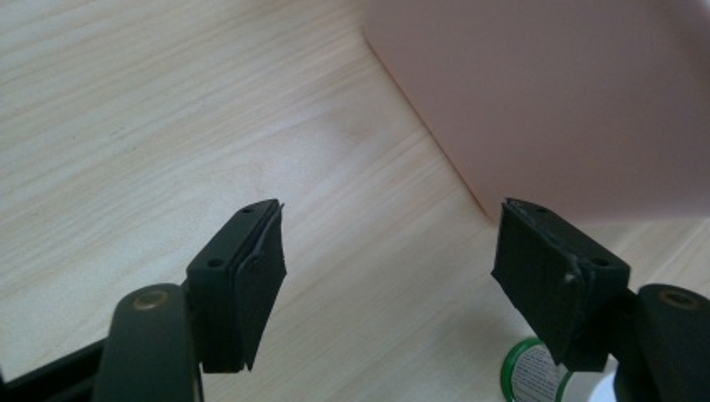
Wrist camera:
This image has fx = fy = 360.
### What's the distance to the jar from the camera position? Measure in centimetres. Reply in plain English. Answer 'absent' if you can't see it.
The jar sits about 16.3cm away.

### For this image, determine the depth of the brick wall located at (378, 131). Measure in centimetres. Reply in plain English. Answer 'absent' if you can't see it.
absent

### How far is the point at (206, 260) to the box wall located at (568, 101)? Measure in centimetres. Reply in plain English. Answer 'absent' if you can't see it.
Approximately 10.7cm.

